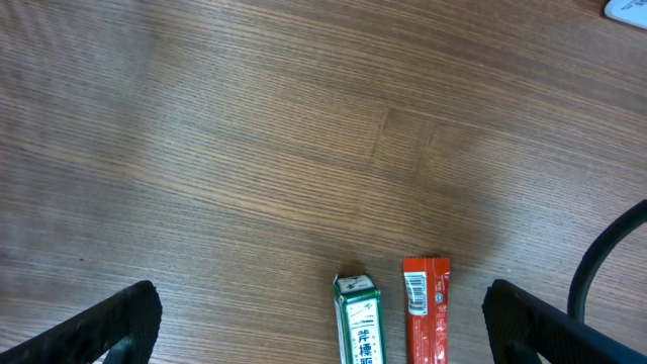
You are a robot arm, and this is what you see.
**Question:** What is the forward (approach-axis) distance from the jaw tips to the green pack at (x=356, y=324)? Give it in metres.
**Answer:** 0.088 m

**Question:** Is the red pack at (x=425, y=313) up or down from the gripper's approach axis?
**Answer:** down

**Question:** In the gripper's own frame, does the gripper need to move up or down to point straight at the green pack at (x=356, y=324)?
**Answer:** down

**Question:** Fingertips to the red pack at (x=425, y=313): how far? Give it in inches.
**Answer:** 7.2 in

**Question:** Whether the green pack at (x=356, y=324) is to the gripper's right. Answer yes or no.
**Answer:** yes

